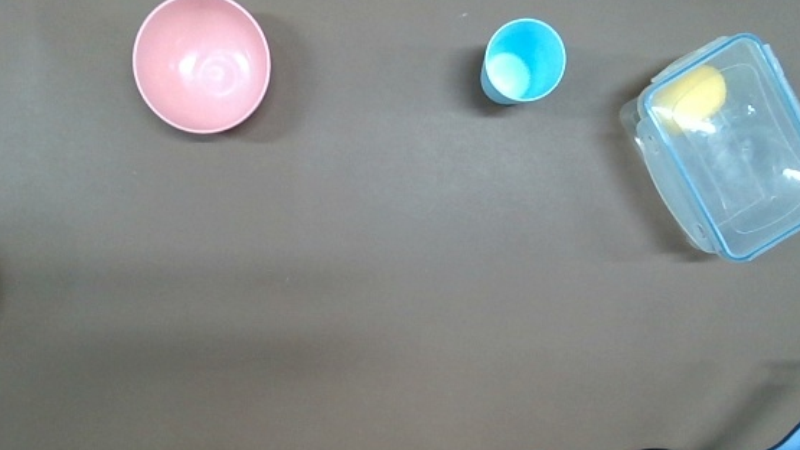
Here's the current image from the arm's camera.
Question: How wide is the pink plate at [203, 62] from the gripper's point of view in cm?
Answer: 13.3

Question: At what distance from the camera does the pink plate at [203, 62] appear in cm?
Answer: 58.2

